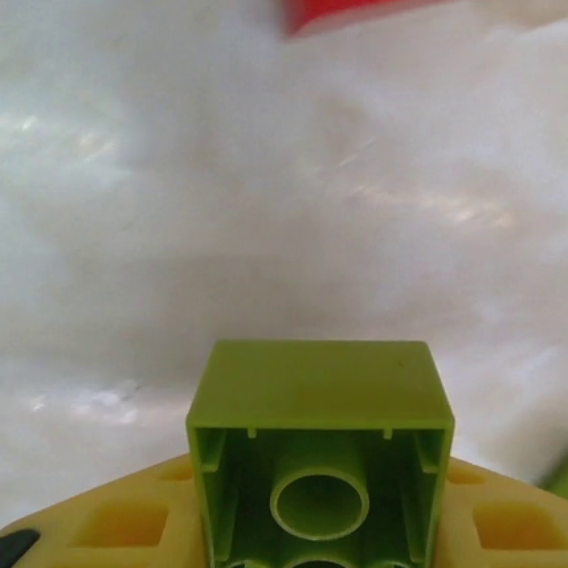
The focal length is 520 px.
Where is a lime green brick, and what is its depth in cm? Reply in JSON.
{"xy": [319, 440], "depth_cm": 7.0}
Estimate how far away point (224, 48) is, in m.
0.099
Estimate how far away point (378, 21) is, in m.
0.104
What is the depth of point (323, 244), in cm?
11.4
